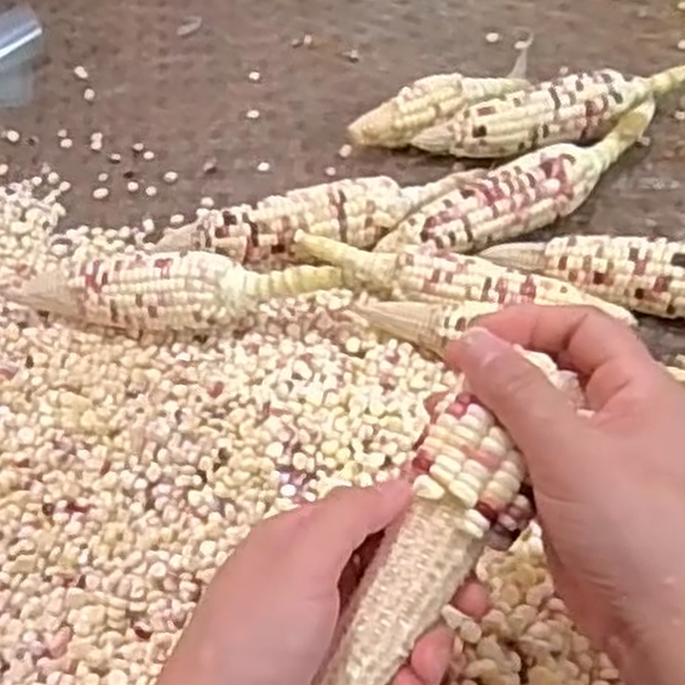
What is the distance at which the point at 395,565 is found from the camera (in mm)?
314

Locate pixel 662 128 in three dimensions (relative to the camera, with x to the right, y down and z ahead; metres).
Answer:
(0.258, -0.169, 0.767)

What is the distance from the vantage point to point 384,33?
0.906 meters

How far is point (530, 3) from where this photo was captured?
0.932 m

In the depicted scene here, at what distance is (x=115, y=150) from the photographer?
2.628ft

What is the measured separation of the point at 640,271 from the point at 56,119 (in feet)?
1.847

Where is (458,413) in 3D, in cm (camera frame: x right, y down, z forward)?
(4.1, 2.7, 32.5)

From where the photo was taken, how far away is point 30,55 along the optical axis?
925mm

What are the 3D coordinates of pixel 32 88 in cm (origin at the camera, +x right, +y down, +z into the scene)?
(-31.6, -25.2, 89.7)

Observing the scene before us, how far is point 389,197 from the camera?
2.132 feet

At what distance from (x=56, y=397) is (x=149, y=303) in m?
0.086

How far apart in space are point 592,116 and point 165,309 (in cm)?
38.0

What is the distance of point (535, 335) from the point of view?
0.343m

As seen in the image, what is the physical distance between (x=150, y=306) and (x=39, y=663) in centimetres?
24.0

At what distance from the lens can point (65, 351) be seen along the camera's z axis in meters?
0.588

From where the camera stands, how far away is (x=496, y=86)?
0.777m
